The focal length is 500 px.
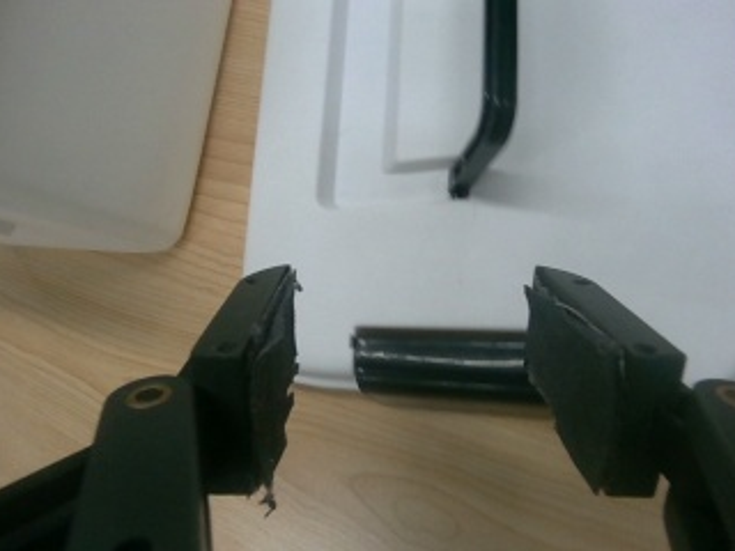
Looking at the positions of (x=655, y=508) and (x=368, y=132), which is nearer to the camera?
(x=655, y=508)

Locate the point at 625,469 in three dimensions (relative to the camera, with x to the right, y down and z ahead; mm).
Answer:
(38, 29, 73)

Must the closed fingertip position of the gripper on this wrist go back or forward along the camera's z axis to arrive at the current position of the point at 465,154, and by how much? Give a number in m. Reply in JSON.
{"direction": "forward", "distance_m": 0.042}

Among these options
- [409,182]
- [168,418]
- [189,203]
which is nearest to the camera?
[168,418]

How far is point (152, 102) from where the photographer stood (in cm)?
22.2

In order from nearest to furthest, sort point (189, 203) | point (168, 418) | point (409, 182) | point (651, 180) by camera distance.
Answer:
point (168, 418) < point (651, 180) < point (409, 182) < point (189, 203)

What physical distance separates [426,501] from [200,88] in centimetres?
21.6

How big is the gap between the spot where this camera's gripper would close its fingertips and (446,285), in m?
0.058

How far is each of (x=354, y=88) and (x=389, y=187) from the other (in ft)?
0.159

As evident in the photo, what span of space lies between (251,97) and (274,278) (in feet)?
0.609

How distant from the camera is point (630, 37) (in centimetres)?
16.9

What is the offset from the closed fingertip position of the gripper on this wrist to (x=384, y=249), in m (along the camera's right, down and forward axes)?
(-0.003, -0.016, 0.067)

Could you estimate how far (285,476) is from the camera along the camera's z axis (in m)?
0.210

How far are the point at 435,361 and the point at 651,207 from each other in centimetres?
8.1

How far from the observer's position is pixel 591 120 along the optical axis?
16.2cm

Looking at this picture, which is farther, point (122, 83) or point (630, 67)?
point (122, 83)

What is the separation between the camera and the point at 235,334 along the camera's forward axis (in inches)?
3.05

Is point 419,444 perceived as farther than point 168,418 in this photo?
Yes

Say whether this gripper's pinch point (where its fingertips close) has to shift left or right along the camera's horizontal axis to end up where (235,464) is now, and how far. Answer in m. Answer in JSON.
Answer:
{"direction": "left", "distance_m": 0.029}

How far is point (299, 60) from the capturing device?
21.3cm

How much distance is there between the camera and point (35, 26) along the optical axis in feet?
0.568

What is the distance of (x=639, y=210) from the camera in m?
0.150

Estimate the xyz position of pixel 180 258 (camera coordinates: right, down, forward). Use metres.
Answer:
(-0.095, -0.009, 0.254)

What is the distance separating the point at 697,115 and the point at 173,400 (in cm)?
16.7

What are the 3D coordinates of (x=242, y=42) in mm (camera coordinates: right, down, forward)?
(-66, -123, 263)

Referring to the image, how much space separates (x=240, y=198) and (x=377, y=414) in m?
0.124

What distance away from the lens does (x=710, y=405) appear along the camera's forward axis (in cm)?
6.4
